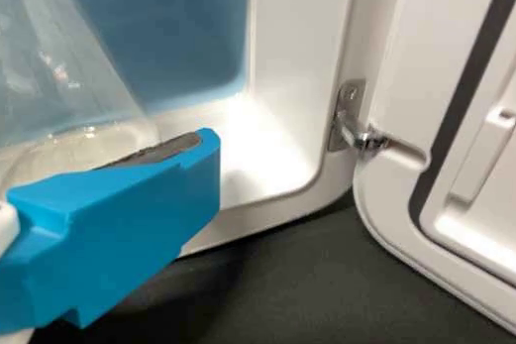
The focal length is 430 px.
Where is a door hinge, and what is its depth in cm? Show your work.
Position in the image: (348, 131)
Edge pixels: (358, 149), (360, 79)
Apparent size = √((360 - 358)² + (149 - 79)²) = 70 px
True size ≈ 2.6 cm
Distance from the camera = focal length · true size / apparent size = 430 · 2.6 / 70 = 16.0 cm
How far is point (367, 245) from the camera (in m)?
0.211
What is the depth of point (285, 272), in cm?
20.4
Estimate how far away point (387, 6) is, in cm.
14.2
